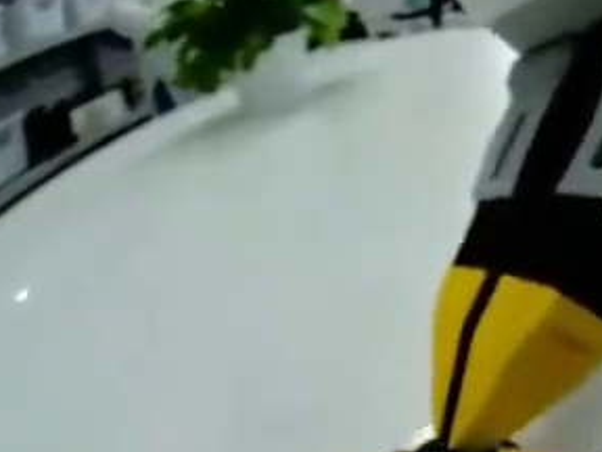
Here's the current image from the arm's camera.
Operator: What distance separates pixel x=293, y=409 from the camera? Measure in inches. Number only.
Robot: 6.9
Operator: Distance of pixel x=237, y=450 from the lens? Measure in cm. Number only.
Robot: 16.5
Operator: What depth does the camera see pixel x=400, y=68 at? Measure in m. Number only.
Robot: 0.858
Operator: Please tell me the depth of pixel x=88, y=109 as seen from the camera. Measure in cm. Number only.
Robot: 214.5
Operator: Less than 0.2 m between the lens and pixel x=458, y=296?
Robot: Yes
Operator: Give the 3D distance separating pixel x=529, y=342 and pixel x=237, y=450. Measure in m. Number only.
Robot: 0.131
